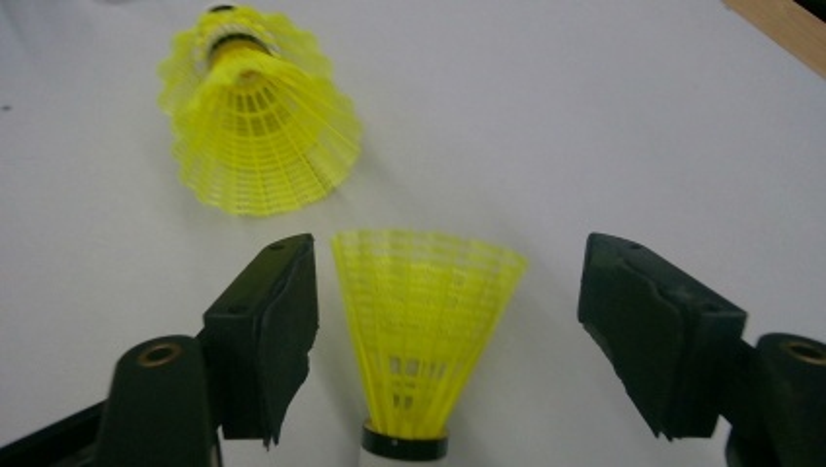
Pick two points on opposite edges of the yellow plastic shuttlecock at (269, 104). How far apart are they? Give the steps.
Real span ≈ 6.2 cm
Edge pixels: (173, 132), (334, 86)
Apparent span = √((334 − 173)² + (132 − 86)²) = 167 px
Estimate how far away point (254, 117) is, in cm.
18.2
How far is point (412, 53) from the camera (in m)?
0.225
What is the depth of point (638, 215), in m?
0.194
